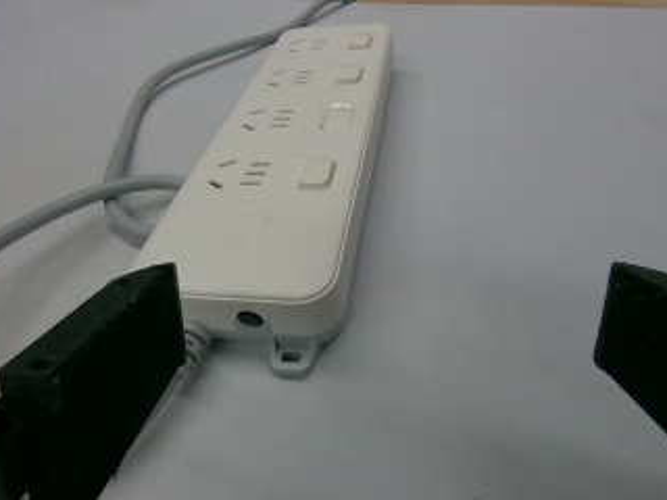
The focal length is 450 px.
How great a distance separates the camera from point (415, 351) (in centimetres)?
14.5

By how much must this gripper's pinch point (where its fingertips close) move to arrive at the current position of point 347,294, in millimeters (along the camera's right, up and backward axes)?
(-8, -8, -36)

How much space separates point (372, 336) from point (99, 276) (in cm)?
11.7

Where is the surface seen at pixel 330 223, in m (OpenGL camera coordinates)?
(-0.001, 0.009, -0.154)

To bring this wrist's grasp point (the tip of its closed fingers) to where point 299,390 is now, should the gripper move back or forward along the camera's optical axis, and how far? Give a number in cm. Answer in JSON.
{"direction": "forward", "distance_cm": 2.9}

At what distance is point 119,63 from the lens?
0.360 meters

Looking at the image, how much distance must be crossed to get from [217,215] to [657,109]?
22.2 cm

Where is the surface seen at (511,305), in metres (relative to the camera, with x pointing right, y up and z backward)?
(0.061, -0.019, -0.153)

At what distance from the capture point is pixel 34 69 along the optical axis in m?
0.374

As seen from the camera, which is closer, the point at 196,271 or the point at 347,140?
the point at 196,271

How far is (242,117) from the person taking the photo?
0.696ft

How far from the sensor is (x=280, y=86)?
0.230 m

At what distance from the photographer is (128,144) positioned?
0.855 ft

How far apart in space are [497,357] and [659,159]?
133mm

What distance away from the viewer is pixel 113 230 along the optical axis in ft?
0.681

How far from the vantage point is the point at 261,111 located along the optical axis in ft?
0.704

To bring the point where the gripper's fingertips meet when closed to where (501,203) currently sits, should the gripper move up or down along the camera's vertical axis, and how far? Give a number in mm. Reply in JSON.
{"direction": "up", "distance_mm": 26}

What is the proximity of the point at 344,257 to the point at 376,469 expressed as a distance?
0.209ft

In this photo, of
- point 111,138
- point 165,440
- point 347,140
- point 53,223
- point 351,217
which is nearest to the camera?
point 165,440

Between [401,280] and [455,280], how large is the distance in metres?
0.020

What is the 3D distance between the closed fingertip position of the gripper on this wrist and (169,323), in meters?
0.050

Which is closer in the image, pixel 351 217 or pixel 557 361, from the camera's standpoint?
pixel 557 361

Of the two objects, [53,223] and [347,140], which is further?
[53,223]

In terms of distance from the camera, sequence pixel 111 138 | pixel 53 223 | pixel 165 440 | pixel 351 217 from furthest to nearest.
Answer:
pixel 111 138 → pixel 53 223 → pixel 351 217 → pixel 165 440

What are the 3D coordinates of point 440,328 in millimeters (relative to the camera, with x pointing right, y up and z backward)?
(36, -26, -150)

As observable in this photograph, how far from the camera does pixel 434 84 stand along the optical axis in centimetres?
27.1

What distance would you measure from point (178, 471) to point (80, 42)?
0.416 meters
